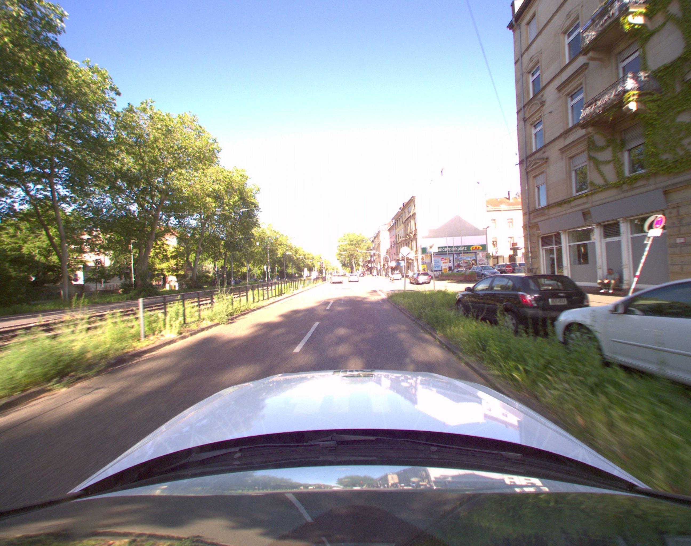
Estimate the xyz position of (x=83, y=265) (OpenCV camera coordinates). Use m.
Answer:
(-42.80, -0.91, 41.47)

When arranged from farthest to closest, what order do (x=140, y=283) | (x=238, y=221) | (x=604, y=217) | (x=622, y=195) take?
1. (x=238, y=221)
2. (x=140, y=283)
3. (x=604, y=217)
4. (x=622, y=195)

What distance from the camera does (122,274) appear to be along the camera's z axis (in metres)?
58.3

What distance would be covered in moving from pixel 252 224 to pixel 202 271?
1763 inches

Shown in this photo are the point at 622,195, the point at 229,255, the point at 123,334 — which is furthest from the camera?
the point at 229,255

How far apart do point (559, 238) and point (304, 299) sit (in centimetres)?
1522

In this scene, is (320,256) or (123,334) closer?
(123,334)

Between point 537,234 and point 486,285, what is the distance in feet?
40.2

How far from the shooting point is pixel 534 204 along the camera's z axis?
16497mm

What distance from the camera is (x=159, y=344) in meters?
5.43

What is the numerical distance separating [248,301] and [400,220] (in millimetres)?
50978

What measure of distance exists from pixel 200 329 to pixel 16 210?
26959 millimetres

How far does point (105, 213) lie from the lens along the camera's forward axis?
2677cm

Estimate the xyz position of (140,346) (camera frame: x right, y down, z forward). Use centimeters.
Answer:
(-418, 147, 516)

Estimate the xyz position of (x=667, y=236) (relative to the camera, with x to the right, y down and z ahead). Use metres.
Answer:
(11.94, -1.31, 9.73)

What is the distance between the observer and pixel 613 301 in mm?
3678

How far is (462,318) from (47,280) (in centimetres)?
5673

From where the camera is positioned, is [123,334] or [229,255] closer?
[123,334]

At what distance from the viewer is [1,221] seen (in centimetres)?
1983

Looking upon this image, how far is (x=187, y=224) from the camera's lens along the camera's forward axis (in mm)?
41216

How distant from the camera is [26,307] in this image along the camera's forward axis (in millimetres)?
16153

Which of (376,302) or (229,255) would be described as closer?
(376,302)

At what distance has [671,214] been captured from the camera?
9.55 meters
